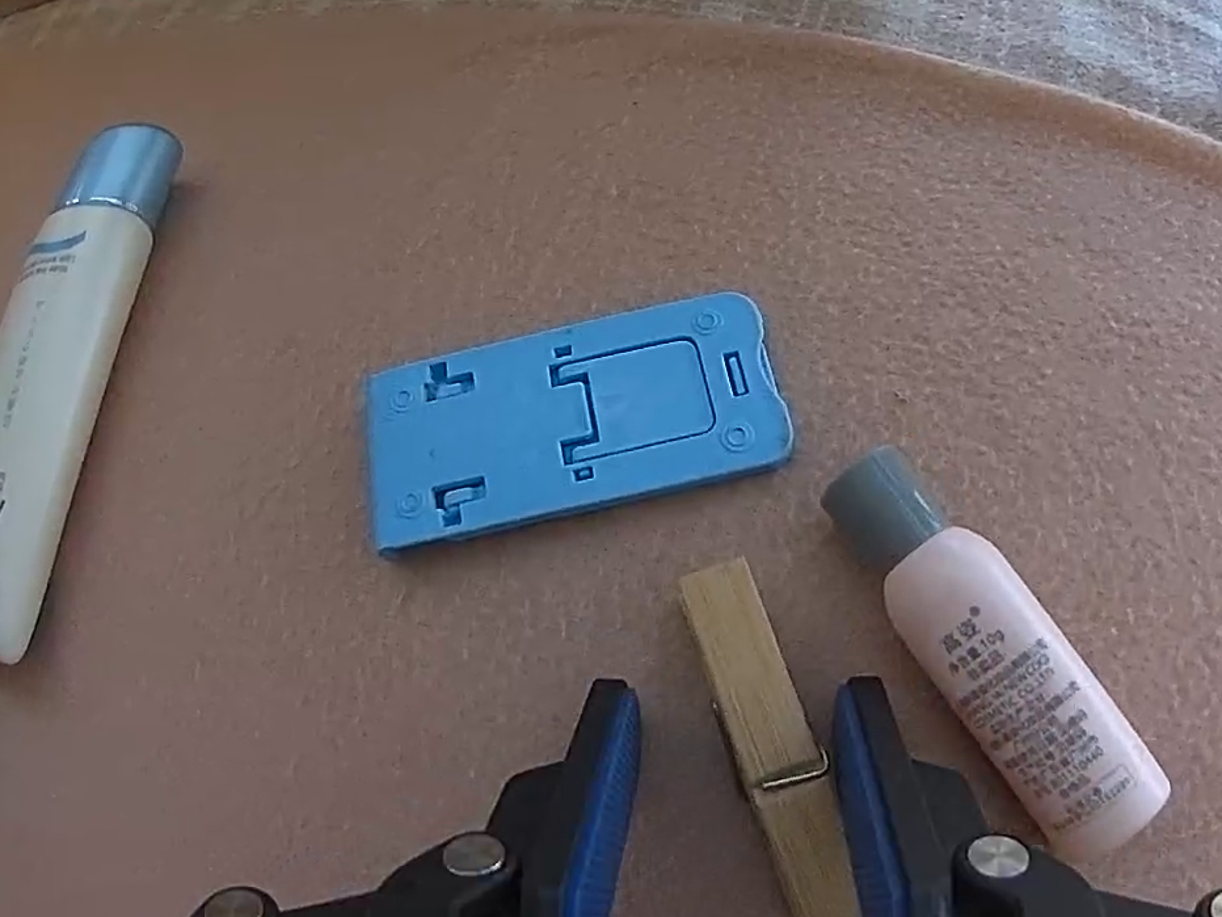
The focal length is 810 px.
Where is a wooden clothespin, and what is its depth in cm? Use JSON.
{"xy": [766, 741], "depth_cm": 12.0}
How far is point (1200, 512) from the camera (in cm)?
13.4
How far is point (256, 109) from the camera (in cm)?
19.5
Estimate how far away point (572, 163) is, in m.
0.172
